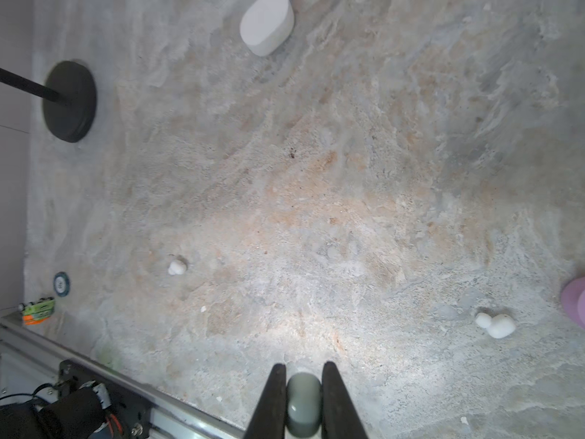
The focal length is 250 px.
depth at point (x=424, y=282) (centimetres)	23.0
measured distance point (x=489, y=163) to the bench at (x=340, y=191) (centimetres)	13.3
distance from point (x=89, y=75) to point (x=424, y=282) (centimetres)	54.8
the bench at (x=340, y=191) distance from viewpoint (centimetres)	26.2
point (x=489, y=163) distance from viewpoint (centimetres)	21.3
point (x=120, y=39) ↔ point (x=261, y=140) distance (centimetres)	28.7
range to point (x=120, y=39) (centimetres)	39.0
